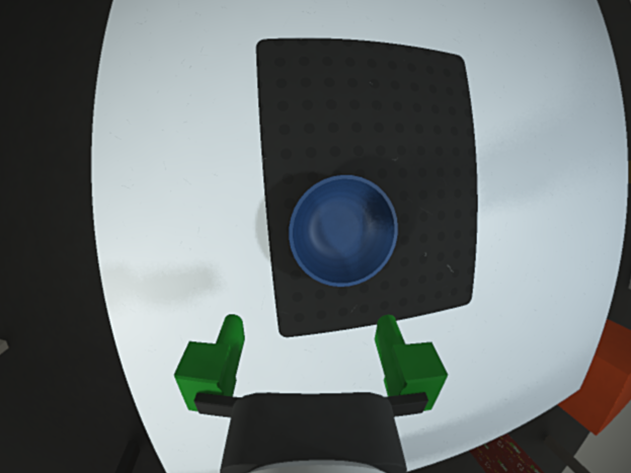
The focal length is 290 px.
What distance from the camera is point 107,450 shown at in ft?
3.506

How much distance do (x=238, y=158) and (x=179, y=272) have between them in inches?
4.63

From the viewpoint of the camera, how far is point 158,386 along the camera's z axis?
10.38 inches

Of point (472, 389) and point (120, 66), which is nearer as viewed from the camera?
point (120, 66)

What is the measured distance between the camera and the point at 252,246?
10.04 inches

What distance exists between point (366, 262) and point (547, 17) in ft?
1.626

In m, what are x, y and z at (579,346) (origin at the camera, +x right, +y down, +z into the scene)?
(0.549, 0.227, 0.396)

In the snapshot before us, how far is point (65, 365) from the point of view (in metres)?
0.953

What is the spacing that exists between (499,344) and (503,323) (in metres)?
0.035

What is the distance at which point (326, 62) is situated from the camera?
0.236 meters

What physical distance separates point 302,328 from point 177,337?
12.7cm

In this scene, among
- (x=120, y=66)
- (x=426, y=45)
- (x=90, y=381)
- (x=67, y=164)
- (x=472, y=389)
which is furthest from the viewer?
(x=90, y=381)

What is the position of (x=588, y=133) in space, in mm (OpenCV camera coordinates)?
(455, -168, 309)

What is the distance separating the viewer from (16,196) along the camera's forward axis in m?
0.791

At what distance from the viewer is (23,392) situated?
92.2cm

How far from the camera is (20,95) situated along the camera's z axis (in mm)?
708
